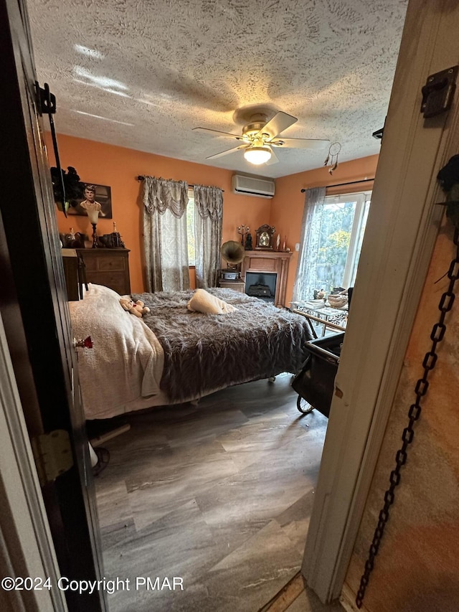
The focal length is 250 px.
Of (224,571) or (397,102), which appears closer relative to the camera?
(397,102)

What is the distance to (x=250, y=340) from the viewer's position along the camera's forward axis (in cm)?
200

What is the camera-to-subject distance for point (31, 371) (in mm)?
414

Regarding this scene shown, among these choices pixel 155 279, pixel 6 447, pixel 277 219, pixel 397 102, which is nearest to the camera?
pixel 6 447

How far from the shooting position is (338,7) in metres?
1.21

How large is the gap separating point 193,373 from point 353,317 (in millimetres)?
1266

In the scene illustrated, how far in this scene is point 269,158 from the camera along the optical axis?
7.61 feet

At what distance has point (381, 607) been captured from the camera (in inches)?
33.4

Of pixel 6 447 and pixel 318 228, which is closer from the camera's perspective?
pixel 6 447

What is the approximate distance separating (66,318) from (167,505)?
1.24 metres

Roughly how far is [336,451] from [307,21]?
6.73ft

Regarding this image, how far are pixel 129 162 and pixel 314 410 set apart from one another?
3858mm

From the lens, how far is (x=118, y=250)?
3223mm

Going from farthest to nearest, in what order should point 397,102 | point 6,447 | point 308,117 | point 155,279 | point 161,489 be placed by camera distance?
point 155,279
point 308,117
point 161,489
point 397,102
point 6,447

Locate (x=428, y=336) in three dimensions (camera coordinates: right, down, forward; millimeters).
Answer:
(521, 79, 641)

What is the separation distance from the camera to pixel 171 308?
2.53 metres

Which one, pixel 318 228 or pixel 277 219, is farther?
pixel 277 219

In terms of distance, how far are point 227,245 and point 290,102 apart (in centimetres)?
235

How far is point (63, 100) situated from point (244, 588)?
356 centimetres

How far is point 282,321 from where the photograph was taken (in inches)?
88.3

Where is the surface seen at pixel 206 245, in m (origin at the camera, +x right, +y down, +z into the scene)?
(-0.39, -1.05, 4.27)

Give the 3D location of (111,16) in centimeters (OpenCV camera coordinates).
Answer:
(-62, -153, 130)

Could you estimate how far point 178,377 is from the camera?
1.69 m
